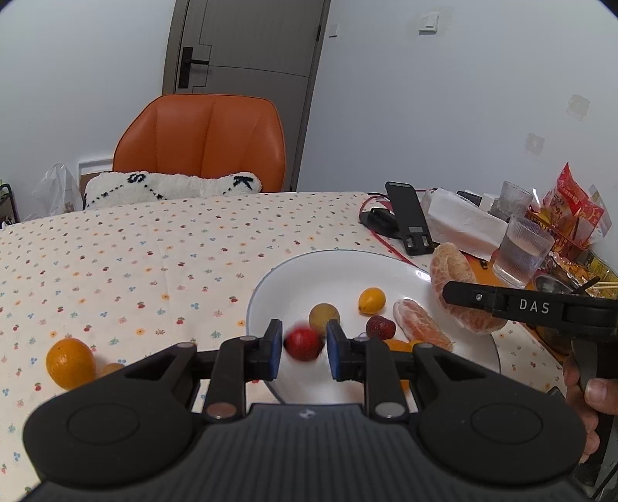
Prompt: how far away is point (x=349, y=233) from point (x=507, y=353)
In centimetres, please. Format: JSON
Response: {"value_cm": 27}

Prompt: how far away is point (x=163, y=133) from point (x=357, y=196)
In centimetres, please. Format: JSON
Response: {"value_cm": 54}

Prompt: how far away is point (x=539, y=332) from point (x=383, y=215)
In centimetres, please. Format: JSON
Response: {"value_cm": 30}

Prompt: In this photo, does point (x=507, y=353) lie less than 60 cm from the point the shot was taken from? Format: JSON
Response: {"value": true}

